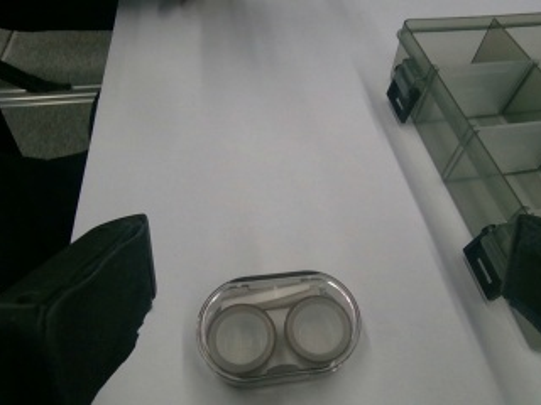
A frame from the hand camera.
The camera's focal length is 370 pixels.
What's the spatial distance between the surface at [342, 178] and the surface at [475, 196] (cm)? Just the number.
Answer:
6.9
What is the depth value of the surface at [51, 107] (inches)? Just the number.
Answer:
49.1
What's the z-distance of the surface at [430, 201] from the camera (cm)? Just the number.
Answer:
19.6
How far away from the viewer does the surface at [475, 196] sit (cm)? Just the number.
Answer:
17.2
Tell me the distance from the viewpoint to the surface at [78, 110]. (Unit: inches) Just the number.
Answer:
48.7
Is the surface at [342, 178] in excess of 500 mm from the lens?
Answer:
Nope
